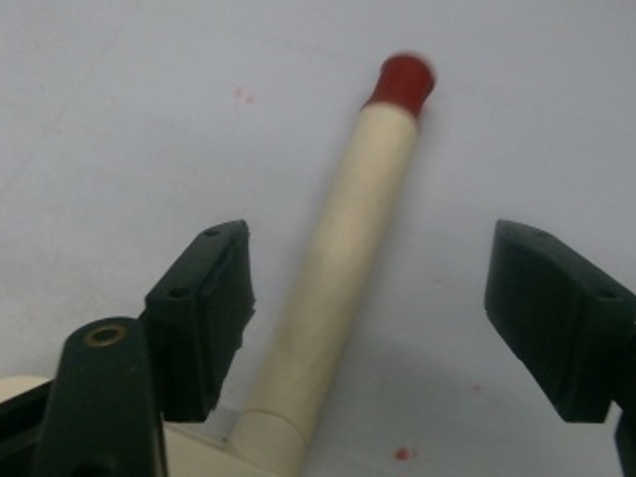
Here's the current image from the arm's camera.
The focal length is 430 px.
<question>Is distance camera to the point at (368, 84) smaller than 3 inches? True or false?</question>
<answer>false</answer>
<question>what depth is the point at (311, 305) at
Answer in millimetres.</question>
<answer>Somewhere near 136 millimetres.</answer>
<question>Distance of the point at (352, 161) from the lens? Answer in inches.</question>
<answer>Close to 6.1 inches.</answer>
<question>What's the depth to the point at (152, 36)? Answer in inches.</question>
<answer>Looks like 7.4 inches.</answer>
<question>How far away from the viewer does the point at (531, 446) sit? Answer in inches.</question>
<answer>5.0 inches, roughly.</answer>
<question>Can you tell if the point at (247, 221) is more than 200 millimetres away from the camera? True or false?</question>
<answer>false</answer>
